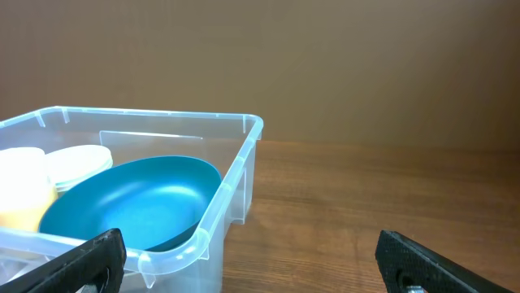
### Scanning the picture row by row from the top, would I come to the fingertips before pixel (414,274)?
yes

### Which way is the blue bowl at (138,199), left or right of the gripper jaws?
left

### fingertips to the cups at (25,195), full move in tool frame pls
258 mm left; 99 mm down; 166 mm forward

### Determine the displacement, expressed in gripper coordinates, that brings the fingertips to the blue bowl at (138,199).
173 mm left; 157 mm down; 239 mm forward

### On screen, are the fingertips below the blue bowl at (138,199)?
yes

